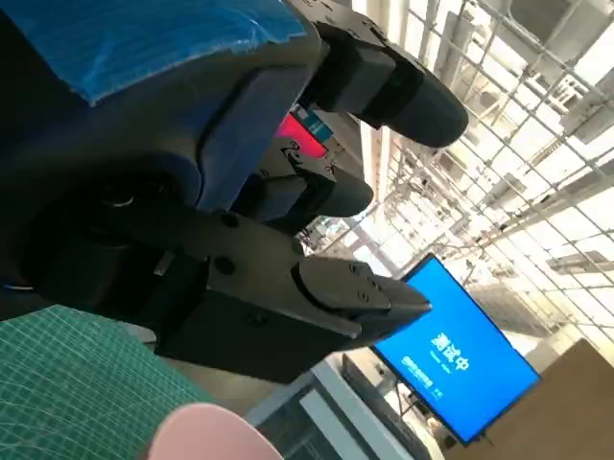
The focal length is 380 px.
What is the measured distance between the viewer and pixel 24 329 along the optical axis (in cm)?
32.7

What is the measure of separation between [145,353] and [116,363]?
0.061 metres

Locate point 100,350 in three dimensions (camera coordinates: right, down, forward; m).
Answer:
(-0.216, 0.124, 0.392)

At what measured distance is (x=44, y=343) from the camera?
1.098ft

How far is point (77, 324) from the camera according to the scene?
1.281ft

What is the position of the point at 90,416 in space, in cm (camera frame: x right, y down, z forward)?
(-18.6, 16.0, 32.3)

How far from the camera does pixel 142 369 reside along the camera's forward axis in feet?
1.415

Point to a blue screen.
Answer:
(455,356)

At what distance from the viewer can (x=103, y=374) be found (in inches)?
14.63

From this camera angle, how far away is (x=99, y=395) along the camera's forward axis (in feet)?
1.141

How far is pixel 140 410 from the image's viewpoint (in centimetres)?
38.0

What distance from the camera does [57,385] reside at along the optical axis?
315 mm

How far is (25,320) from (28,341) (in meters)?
0.023
